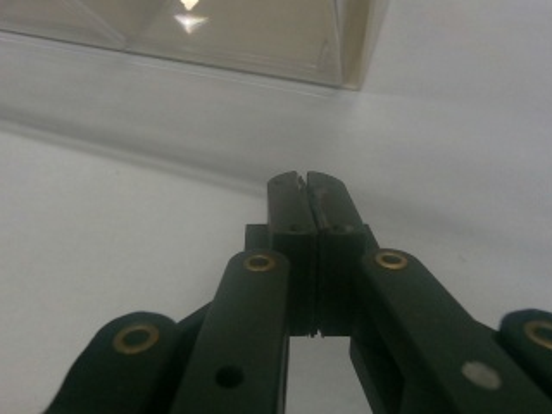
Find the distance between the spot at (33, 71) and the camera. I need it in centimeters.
21.9
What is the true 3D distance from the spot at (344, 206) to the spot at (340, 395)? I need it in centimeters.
6.8
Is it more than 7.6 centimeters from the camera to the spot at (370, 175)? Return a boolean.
True
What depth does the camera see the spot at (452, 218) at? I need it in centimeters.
14.9
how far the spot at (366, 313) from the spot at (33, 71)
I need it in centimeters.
23.8
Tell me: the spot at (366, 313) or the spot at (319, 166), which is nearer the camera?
spot at (366, 313)
